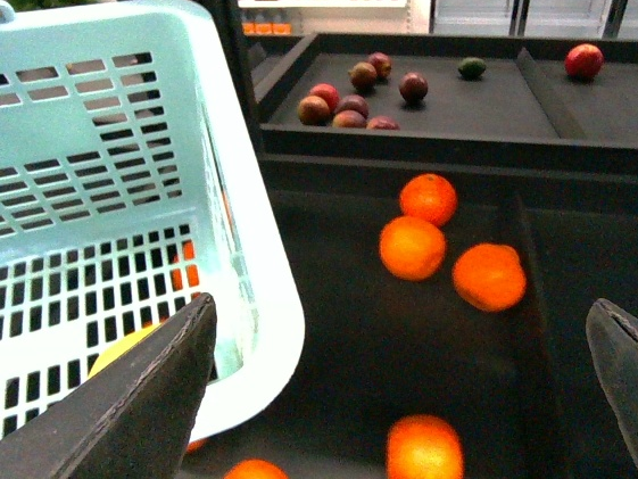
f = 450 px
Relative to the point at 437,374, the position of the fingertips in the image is higher.
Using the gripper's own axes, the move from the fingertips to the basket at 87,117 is 214 millimeters to the left, 36 millimeters down and 245 millimeters forward.
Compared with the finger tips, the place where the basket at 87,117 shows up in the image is higher.
